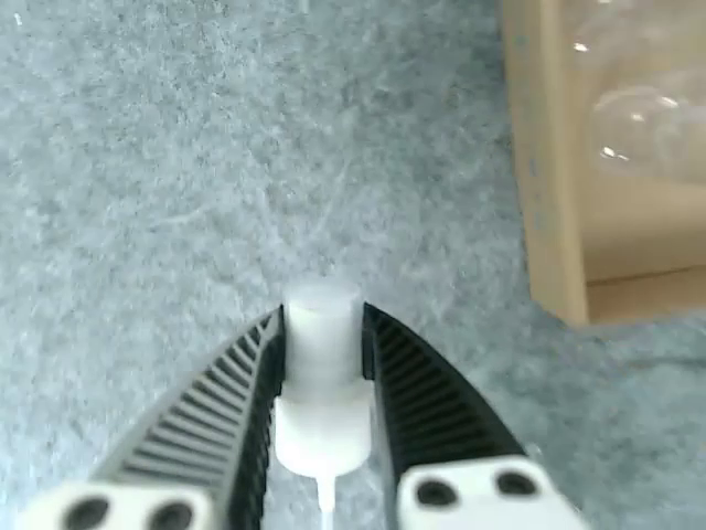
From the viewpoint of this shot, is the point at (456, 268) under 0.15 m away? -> no
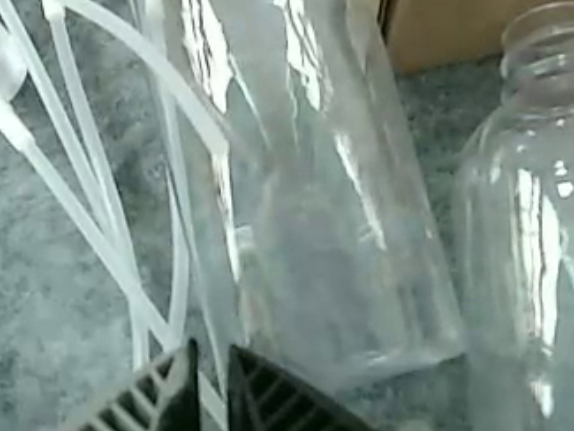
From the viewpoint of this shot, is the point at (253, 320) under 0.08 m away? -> no
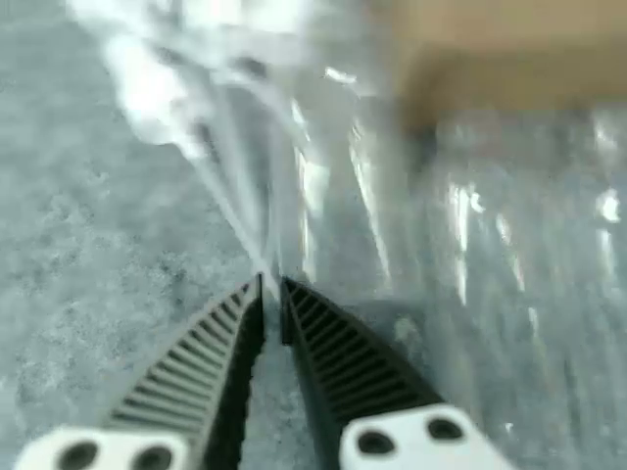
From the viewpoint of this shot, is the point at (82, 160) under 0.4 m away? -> yes
